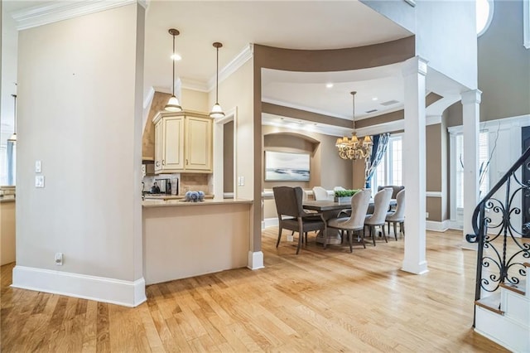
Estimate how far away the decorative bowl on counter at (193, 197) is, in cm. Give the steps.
Endpoints: (184, 196), (204, 196)
Physical size ≈ 25.5 cm
Apparent size = 204 - 184 = 20 px
Focal length ≈ 270 px
Depth = focal length * physical size / apparent size = 270 * 25.5 / 20 = 344.2 cm
